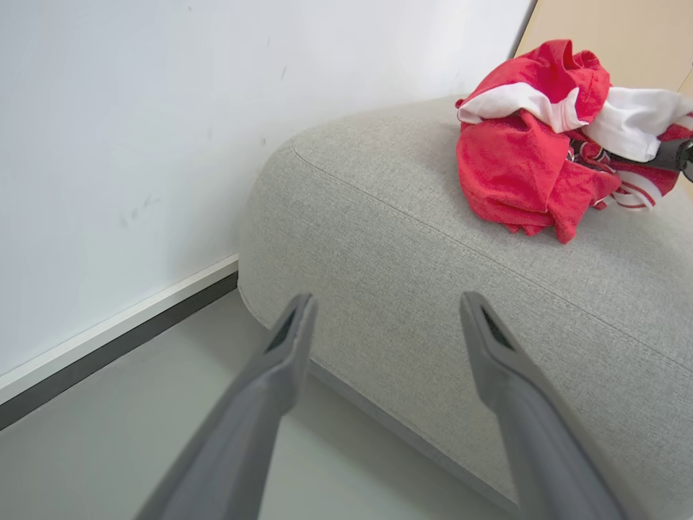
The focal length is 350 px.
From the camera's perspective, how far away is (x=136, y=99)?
1.240ft

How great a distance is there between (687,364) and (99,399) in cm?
63.6

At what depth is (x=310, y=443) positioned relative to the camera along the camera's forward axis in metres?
0.466

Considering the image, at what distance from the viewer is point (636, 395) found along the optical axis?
24.8 centimetres

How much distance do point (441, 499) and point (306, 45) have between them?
2.157 feet

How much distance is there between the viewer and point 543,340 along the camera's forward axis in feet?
0.897

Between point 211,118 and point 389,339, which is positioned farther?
point 211,118

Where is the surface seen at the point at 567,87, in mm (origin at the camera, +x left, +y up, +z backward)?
(-192, 150, -291)

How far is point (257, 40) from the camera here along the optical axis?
1.502 ft

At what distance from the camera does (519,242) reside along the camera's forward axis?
0.299 m

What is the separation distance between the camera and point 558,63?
11.68 inches

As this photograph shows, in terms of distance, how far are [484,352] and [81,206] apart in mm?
438

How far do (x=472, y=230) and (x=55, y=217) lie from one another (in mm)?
406

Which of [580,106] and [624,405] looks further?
[580,106]

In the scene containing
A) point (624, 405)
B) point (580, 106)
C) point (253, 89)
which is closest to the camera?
point (624, 405)

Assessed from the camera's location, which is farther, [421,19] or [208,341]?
[421,19]

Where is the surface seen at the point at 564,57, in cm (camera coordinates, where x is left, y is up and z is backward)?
(-19.5, 18.2, -29.9)

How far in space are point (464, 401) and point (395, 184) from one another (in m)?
0.220

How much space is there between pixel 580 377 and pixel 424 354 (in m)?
0.132

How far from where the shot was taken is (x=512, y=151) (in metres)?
0.287

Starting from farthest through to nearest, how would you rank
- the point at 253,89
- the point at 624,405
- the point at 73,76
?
the point at 253,89 → the point at 73,76 → the point at 624,405

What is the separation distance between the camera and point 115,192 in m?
0.407

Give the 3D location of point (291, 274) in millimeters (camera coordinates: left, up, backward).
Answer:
(59, -15, -394)
